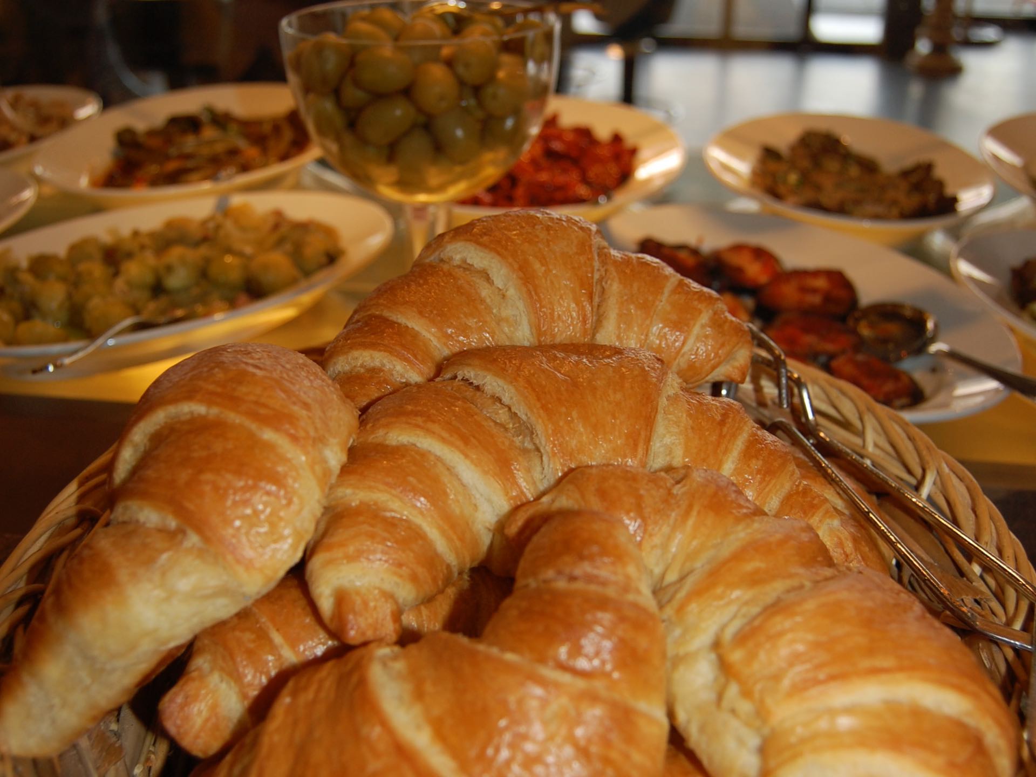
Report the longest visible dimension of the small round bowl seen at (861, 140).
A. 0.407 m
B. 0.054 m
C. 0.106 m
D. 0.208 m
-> D
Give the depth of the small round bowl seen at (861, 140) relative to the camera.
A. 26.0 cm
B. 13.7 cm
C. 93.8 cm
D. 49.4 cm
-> C
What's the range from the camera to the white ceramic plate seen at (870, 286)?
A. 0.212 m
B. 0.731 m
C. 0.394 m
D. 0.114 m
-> B
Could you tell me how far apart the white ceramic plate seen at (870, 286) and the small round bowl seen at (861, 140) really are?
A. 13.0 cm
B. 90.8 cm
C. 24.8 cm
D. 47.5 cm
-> C
